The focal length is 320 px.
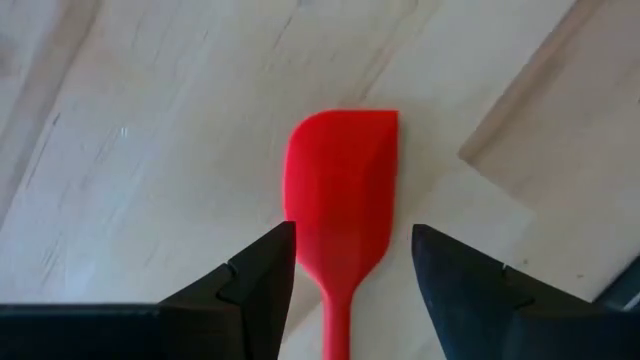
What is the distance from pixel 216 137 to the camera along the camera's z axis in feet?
0.358

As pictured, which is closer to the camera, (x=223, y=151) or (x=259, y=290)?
(x=259, y=290)

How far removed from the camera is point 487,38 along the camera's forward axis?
0.106 m

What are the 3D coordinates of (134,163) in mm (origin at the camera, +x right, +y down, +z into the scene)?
(-64, -7, 110)

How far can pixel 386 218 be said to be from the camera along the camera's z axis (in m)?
0.117

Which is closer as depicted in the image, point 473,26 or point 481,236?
point 473,26

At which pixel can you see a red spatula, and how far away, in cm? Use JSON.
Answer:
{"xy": [342, 200], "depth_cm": 11.2}

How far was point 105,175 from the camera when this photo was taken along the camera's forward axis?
0.110 metres

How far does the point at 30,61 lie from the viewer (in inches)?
3.87

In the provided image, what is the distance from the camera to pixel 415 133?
114 millimetres

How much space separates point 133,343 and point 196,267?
93mm

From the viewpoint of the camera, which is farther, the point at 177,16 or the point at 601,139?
the point at 601,139

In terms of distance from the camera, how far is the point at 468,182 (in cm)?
12.1

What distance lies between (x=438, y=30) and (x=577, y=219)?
95 millimetres

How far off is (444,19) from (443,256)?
0.247 ft

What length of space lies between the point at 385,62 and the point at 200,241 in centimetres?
9.1

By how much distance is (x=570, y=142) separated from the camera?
0.390 ft

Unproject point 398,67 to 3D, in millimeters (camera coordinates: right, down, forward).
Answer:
(25, -38, 107)
